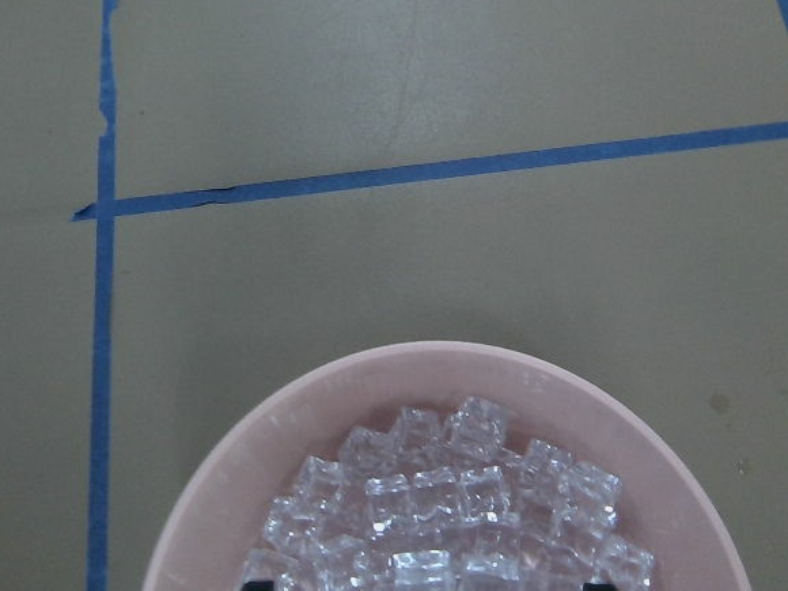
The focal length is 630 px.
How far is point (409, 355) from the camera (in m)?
0.230
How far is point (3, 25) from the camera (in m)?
0.389
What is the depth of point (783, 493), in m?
0.302
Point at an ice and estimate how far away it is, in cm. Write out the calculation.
Pixel: (482, 488)
Edges: (461, 494), (506, 488)
Apparent size = sqrt((506 - 461)^2 + (494 - 488)^2) = 45 px
Real size ≈ 1.9 cm
Distance from the camera = focal length * real size / apparent size = 630 * 1.9 / 45 = 26.6 cm
